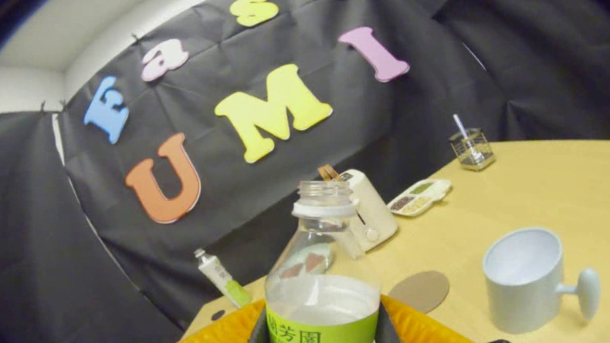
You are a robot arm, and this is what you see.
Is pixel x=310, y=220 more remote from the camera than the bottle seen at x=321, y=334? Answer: Yes.
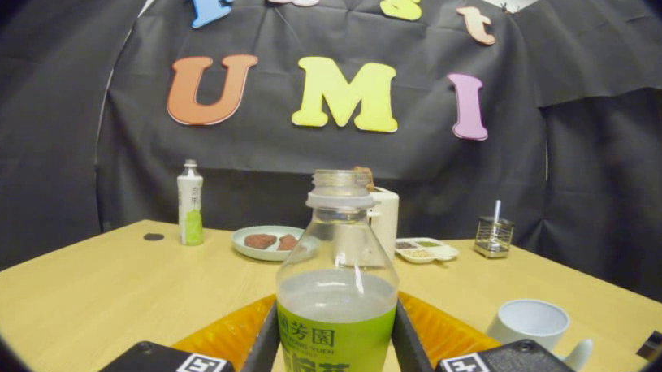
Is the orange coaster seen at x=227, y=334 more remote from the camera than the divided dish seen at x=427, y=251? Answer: No.
